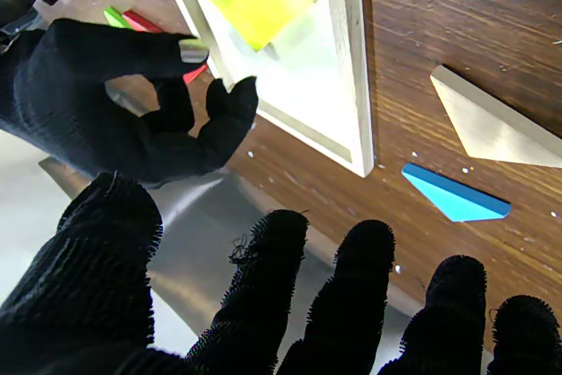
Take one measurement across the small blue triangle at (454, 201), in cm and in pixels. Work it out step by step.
True size: about 5.8 cm
Edges: (410, 183), (498, 219)
Size in pixels = sqrt((498 - 410)^2 + (219 - 183)^2) = 95 px
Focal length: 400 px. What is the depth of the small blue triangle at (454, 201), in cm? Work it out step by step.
Distance = focal length * true size / size in pixels = 400 * 5.8 / 95 = 24.4 cm
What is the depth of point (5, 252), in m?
0.68
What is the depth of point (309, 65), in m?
0.25
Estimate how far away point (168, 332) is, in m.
0.56
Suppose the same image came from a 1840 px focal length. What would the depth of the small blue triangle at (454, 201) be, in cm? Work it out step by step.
Distance = focal length * true size / size in pixels = 1840 * 5.8 / 95 = 112.3 cm
